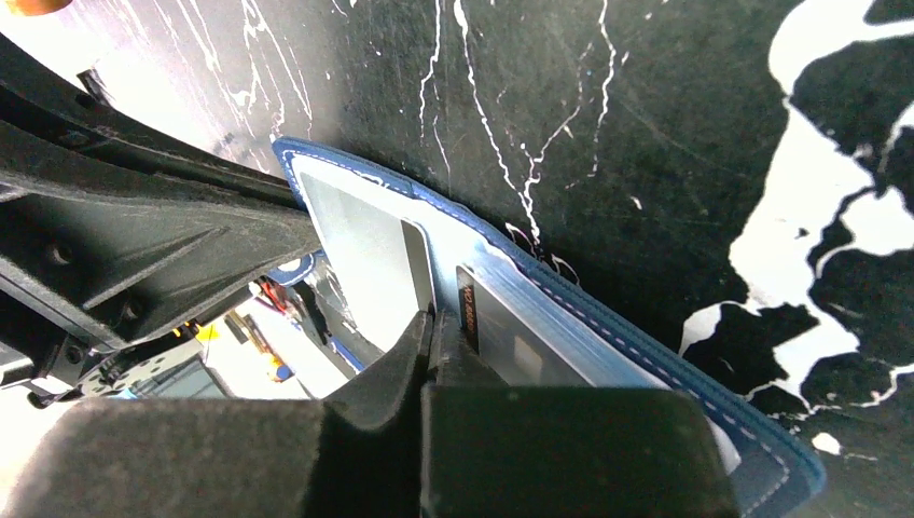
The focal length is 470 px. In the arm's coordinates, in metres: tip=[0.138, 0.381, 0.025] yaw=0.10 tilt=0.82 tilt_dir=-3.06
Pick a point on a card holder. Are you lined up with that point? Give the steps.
Card holder: at (610, 353)
Where the gripper would land, going straight down: (452, 304)
Offset right in the image ≈ 0.054 m
Offset up in the image ≈ 0.047 m (measured parallel to the ground, though from here the point appears below the landing spot)
Image right, in the arm's axes = (cos(yaw), sin(yaw)) = (cos(0.10), sin(0.10)) = (0.995, 0.100)
Image up, in the arm's axes = (-sin(yaw), cos(yaw)) = (-0.100, 0.995)
Move = offset right × image right + offset up × image up = 0.054 × (0.995, 0.100) + 0.047 × (-0.100, 0.995) = (0.049, 0.052) m
New position = tip + move = (0.138, 0.381) + (0.049, 0.052) = (0.187, 0.433) m
Distance to move = √(0.049² + 0.052²) = 0.071 m
Lined up (within 0.02 m)? 0.071 ≥ 0.02, so no
